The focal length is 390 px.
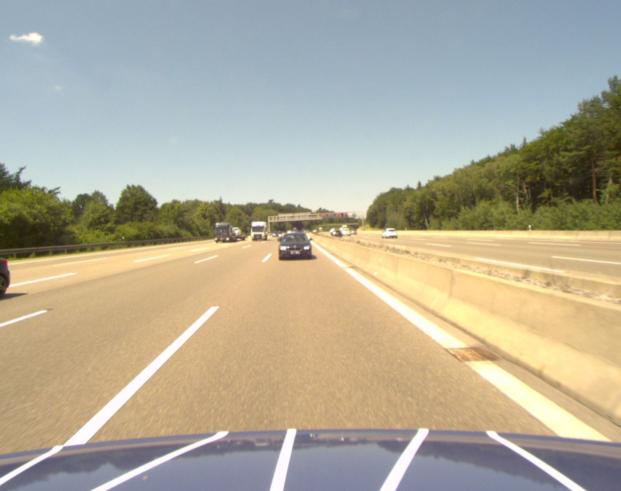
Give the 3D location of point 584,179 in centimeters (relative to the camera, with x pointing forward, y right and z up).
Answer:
(6437, 4341, 1058)

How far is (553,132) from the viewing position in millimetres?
73985

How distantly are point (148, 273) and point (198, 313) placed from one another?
361 inches

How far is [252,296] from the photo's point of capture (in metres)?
9.98

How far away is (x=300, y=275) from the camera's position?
47.0 feet

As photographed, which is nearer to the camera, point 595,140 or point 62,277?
point 62,277

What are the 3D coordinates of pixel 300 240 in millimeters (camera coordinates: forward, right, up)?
(24124, -750, 336)

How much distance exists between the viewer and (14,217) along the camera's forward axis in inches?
1260

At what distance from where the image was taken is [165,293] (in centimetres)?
1064

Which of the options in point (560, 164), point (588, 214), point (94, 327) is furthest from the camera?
point (560, 164)

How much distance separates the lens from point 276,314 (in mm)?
7753

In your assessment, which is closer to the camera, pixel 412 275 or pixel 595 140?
pixel 412 275

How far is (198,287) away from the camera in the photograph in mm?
11691

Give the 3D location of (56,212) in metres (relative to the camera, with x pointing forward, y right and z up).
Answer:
(37.28, -25.47, 3.23)

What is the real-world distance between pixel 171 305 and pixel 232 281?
13.0 feet

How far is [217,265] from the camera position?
62.3 feet

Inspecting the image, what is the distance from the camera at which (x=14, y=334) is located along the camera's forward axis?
21.4ft

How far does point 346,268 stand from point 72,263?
16.4m

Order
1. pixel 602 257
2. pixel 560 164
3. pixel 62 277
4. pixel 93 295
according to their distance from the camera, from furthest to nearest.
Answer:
pixel 560 164, pixel 602 257, pixel 62 277, pixel 93 295

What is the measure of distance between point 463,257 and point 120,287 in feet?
51.9

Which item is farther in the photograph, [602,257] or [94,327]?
[602,257]

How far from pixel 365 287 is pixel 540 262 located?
9969mm

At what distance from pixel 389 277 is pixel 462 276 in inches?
110
